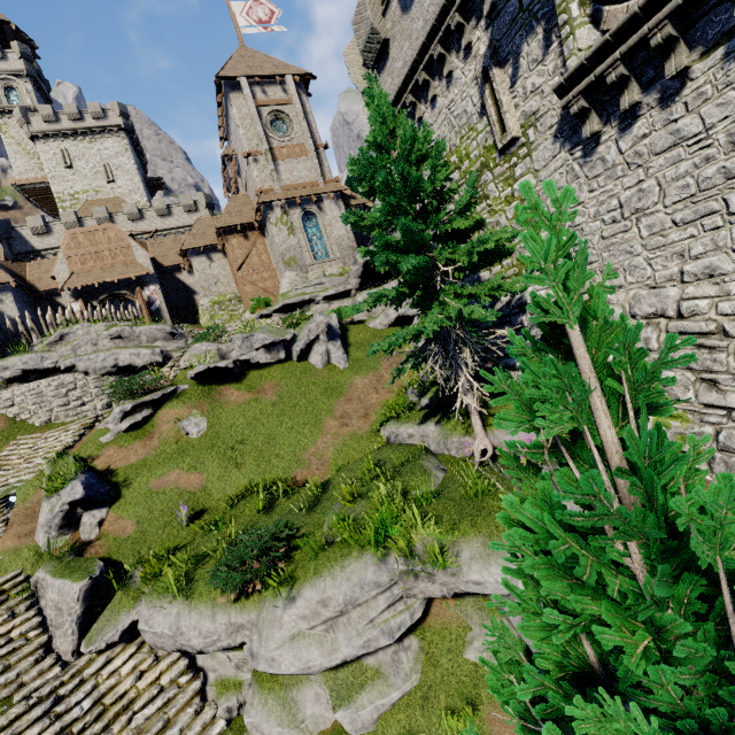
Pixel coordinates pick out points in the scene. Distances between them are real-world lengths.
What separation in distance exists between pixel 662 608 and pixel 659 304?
868 cm

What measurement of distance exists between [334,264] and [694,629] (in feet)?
93.0

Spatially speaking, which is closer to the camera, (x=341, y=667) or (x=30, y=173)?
(x=341, y=667)

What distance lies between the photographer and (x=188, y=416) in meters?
15.7

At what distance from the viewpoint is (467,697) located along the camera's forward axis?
6.08 metres

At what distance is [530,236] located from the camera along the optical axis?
4.30 ft

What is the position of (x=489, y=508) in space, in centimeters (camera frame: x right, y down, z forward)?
(232, 267, 698)

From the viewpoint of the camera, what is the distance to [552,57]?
28.4 feet

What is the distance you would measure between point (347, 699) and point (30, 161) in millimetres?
65267

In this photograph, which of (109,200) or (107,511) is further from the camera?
(109,200)

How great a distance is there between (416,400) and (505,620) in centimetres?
776

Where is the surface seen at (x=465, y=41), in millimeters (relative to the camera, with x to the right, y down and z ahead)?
(2812, -9323, 10523)

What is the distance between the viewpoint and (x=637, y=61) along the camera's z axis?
724cm

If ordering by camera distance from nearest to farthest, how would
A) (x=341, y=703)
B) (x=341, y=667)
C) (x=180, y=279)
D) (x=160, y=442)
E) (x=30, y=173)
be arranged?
(x=341, y=703)
(x=341, y=667)
(x=160, y=442)
(x=180, y=279)
(x=30, y=173)

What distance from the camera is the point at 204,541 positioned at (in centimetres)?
1104

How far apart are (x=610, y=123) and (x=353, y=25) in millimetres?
11310

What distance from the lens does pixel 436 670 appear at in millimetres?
6512

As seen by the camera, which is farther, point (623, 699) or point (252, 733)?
point (252, 733)

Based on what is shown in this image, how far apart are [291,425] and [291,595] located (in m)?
8.56

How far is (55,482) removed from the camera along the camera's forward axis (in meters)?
12.1

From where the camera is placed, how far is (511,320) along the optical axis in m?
11.7

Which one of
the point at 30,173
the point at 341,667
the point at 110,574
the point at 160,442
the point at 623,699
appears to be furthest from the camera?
the point at 30,173

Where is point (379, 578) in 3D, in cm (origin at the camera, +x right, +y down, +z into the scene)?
(23, 394, 687)
